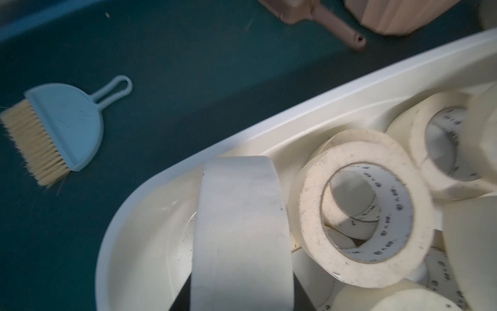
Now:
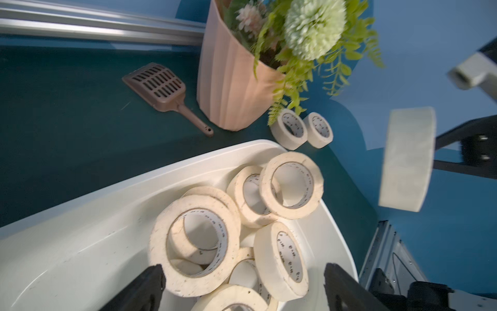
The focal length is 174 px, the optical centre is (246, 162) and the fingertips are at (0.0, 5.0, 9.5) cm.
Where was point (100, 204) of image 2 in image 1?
[233, 154]
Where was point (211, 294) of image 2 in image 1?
[384, 291]
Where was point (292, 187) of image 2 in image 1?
out of view
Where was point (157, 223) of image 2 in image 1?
[308, 180]
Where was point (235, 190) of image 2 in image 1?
[411, 135]
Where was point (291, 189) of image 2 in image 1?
out of view
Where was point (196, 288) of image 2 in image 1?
[362, 277]
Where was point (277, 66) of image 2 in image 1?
out of view
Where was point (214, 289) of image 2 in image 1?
[388, 285]
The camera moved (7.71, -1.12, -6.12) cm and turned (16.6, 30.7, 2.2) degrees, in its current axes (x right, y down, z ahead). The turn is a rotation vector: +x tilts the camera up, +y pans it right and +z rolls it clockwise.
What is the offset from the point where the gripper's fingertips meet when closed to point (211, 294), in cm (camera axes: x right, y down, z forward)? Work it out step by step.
In image 1: (384, 291)
Lens distortion: small
Without the rotation = (384, 291) rotated by (-16.6, -30.7, -2.2) degrees = (291, 335)
Parallax in x = 291 − 211 = 80 px
Pixels from centre = 291 − 246 = 45 px
Depth = (focal length × move right − pixels from centre × move ahead) ÷ parallax = (174 × 7.71 − 45 × (-6.12)) ÷ 80 = (1341.54 − (-275.4)) ÷ 80 = 1616.94 ÷ 80 = 20.2 cm
Right of the camera ≈ -4.0 cm
Down from the camera ≈ 14.4 cm
From the fingertips = (right, down, depth) − fingertips = (-4.0, 14.4, 20.2) − (0.0, 5.0, 9.5) = (-4.0, 9.4, 10.7) cm
Would closing now pinch that exact spot? no
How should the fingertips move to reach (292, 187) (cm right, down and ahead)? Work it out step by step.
In image 1: out of view, so can't triangulate
Depth ≈ 34.8 cm
Right of the camera ≈ 9.2 cm
Down from the camera ≈ 4.7 cm
From the fingertips = (right, down, depth) − fingertips = (9.2, 4.7, 34.8) − (0.0, 5.0, 9.5) = (9.2, -0.3, 25.3) cm
Would closing now pinch that exact spot? no
